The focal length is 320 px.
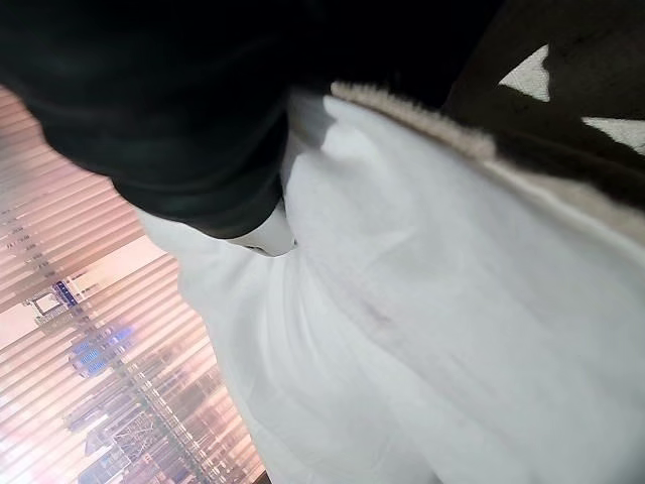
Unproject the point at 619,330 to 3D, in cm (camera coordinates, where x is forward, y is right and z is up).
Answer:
(6.1, 6.1, -1.4)

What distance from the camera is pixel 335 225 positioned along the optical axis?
0.239 feet

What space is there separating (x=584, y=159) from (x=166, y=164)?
3.67 inches

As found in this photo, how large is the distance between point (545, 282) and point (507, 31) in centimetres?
7.1

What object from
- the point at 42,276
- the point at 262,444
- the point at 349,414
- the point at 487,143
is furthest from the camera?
the point at 42,276

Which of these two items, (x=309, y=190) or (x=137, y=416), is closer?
(x=309, y=190)

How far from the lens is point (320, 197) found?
0.241 ft

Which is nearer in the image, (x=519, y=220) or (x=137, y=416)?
(x=519, y=220)

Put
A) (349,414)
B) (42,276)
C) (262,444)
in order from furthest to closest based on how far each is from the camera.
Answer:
(42,276)
(262,444)
(349,414)

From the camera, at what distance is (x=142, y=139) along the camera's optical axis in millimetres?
68

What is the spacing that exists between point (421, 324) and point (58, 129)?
0.289 feet

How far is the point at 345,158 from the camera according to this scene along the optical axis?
7.0cm

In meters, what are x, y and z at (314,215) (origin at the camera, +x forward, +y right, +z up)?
(0.075, 0.002, 0.010)

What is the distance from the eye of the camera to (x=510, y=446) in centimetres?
6.7

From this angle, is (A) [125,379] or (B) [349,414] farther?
(A) [125,379]

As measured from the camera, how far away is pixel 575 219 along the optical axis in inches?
2.49

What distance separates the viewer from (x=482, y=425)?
0.226 ft

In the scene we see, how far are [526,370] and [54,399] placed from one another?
1235 millimetres

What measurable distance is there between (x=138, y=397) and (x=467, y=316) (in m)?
1.217

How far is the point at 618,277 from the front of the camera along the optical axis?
0.197 ft

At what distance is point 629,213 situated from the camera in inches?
2.51

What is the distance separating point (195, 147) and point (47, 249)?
1210mm

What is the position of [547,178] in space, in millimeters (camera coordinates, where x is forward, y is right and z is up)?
(65, 49, 16)
